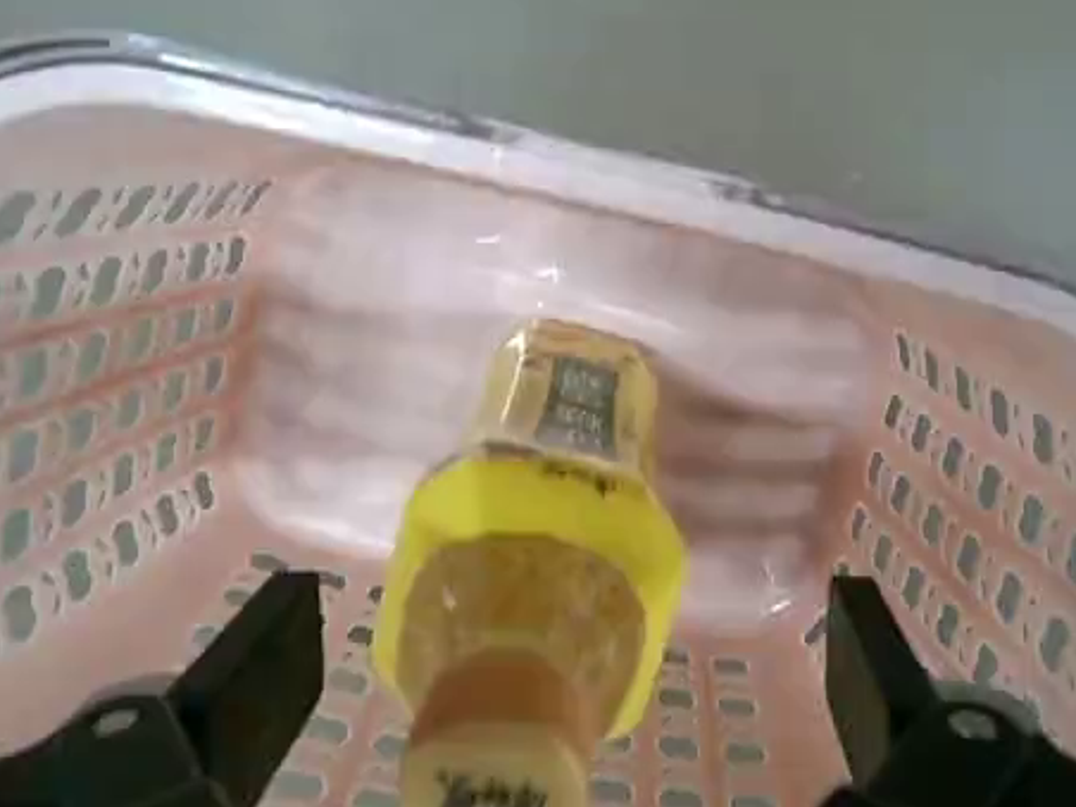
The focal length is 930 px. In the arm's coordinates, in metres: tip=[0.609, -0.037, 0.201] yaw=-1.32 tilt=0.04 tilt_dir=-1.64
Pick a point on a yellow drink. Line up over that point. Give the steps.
Yellow drink: at (529, 579)
Going straight down, the gripper lands at: (581, 541)
Offset right in the picture ≈ -0.009 m
Offset up in the picture ≈ -0.005 m
Picture right, in the arm's axes = (cos(yaw), sin(yaw)) = (cos(-1.32), sin(-1.32)) = (0.248, -0.969)
Picture up, in the arm's axes = (-sin(yaw), cos(yaw)) = (0.969, 0.248)
Move = offset right × picture right + offset up × picture up = -0.009 × (0.248, -0.969) + (-0.005) × (0.969, 0.248) = (-0.007, 0.007) m
New position = tip + move = (0.609, -0.037) + (-0.007, 0.007) = (0.602, -0.030) m
Length of the move = √((-0.007)² + 0.007²) = 0.010 m
Lined up before moving (within 0.02 m)? 0.010 < 0.02, so yes
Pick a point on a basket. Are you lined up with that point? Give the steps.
Basket: at (1053, 401)
Going straight down, the gripper lands at: (581, 541)
Offset right in the picture ≈ 0.112 m
Offset up in the picture ≈ 0.015 m
Picture right, in the arm's axes = (cos(yaw), sin(yaw)) = (cos(-1.32), sin(-1.32)) = (0.248, -0.969)
Picture up, in the arm's axes = (-sin(yaw), cos(yaw)) = (0.969, 0.248)
Move = offset right × picture right + offset up × picture up = 0.112 × (0.248, -0.969) + 0.015 × (0.969, 0.248) = (0.042, -0.105) m
New position = tip + move = (0.609, -0.037) + (0.042, -0.105) = (0.651, -0.142) m
Length of the move = √(0.042² + (-0.105)²) = 0.113 m
Lined up (within 0.02 m)? 0.113 ≥ 0.02, so no
